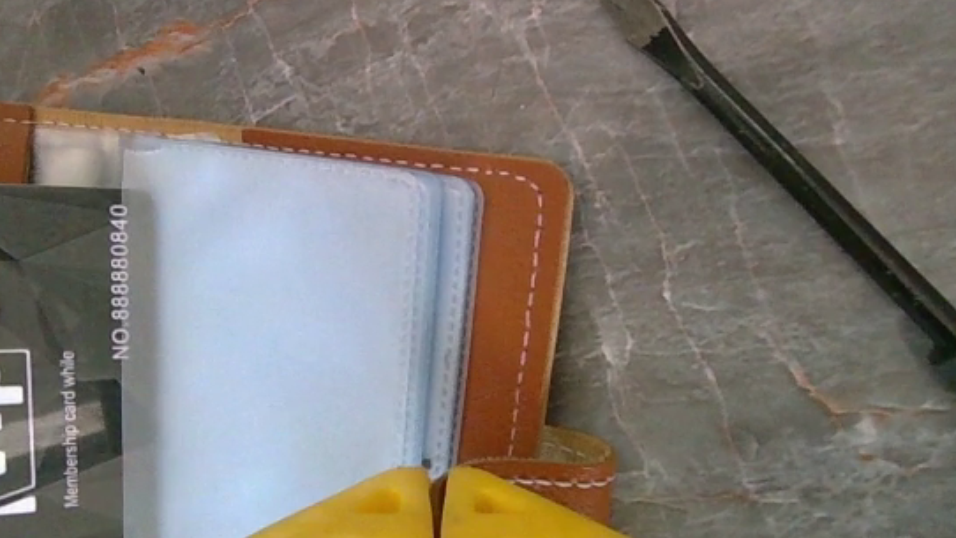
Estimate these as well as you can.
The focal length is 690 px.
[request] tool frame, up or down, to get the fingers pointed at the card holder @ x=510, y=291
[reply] up
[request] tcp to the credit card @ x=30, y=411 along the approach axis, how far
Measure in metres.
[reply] roughly 0.019 metres
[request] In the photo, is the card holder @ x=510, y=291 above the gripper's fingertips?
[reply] yep
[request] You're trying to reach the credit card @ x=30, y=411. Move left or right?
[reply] left
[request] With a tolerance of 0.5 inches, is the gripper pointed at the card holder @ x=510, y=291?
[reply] nope
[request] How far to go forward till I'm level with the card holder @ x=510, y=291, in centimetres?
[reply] roughly 1.7 centimetres
